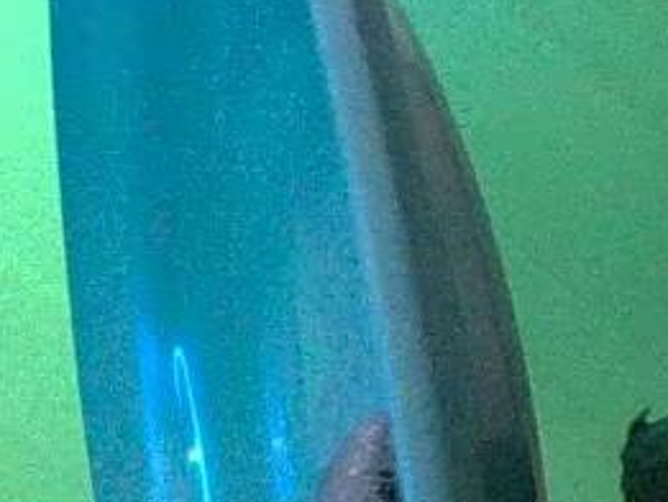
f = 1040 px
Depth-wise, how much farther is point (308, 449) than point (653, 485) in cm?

12

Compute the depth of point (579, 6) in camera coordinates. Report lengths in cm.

44

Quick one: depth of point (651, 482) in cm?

8

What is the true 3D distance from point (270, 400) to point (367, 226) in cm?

15

